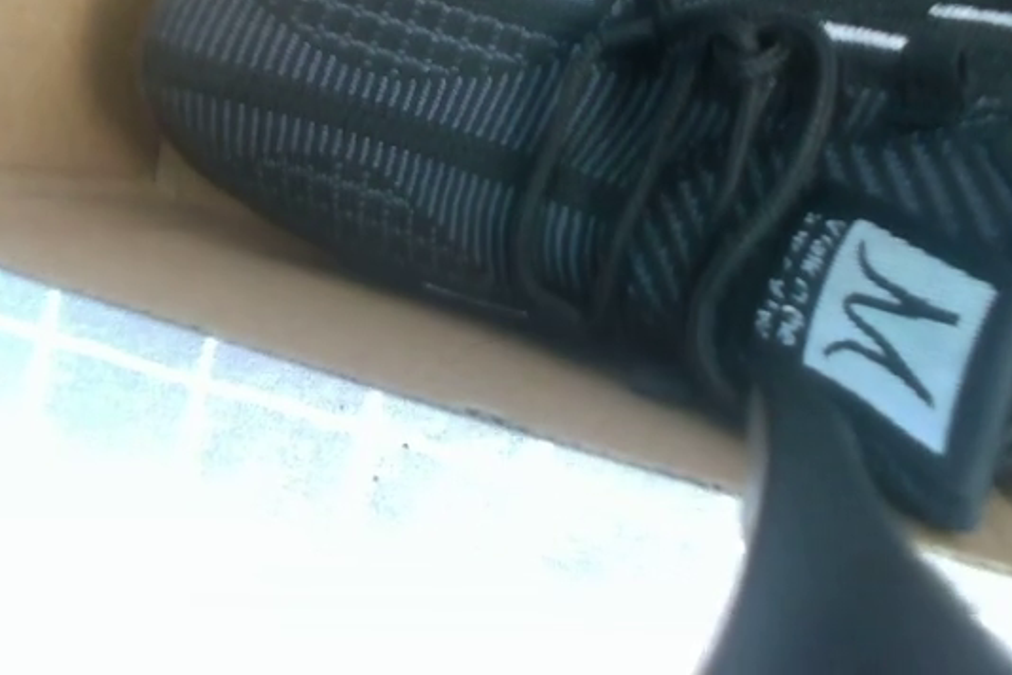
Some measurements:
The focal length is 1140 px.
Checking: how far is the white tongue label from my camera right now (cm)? 16.9 cm
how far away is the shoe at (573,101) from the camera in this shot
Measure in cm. 21.9 cm
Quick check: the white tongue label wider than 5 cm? nope
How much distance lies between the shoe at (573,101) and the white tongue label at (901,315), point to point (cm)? 7.8 cm
